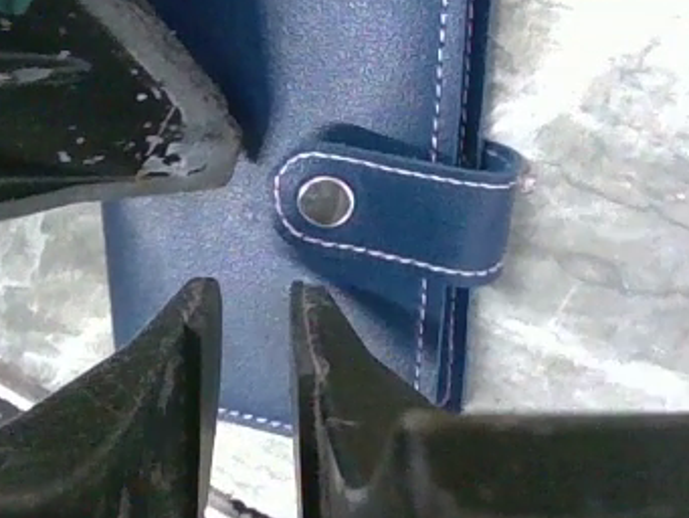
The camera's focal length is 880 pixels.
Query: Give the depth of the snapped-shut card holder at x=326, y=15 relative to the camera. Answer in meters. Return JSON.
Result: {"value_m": 0.145}
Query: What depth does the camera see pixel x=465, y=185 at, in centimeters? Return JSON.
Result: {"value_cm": 14.6}
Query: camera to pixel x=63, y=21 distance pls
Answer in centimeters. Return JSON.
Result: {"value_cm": 11.8}
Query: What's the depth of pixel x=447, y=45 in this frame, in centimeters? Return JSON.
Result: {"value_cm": 14.0}
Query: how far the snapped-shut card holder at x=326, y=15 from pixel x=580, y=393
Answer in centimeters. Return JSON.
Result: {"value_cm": 8.8}
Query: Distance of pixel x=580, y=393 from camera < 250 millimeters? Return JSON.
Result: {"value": true}
